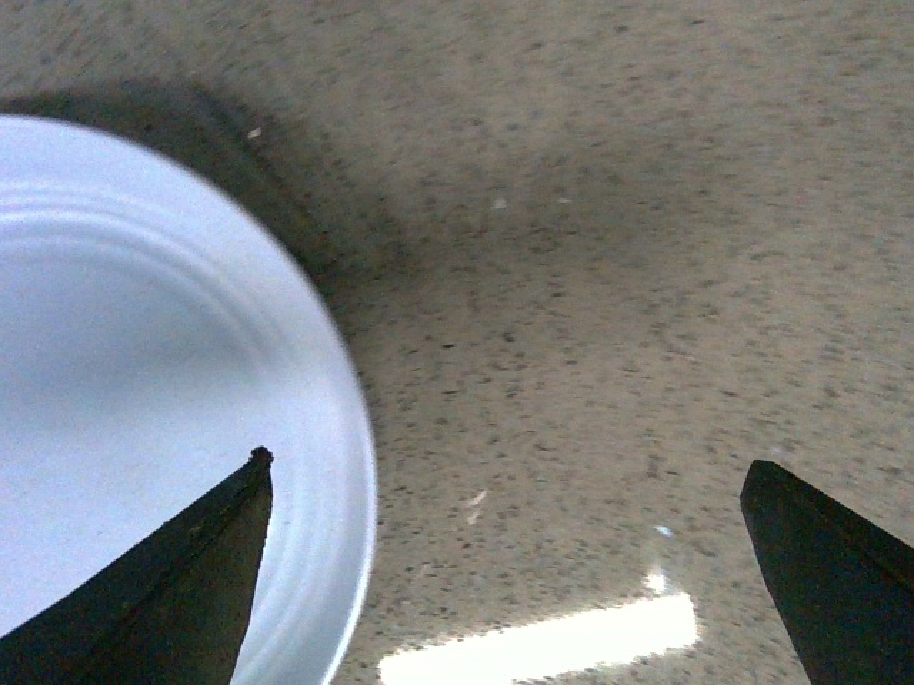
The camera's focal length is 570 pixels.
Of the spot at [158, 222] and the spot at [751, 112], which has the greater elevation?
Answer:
spot at [158, 222]
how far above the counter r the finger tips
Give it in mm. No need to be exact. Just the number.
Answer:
90
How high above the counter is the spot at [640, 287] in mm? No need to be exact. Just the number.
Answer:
0
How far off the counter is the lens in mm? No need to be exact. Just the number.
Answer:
191
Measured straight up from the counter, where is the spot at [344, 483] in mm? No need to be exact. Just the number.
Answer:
21
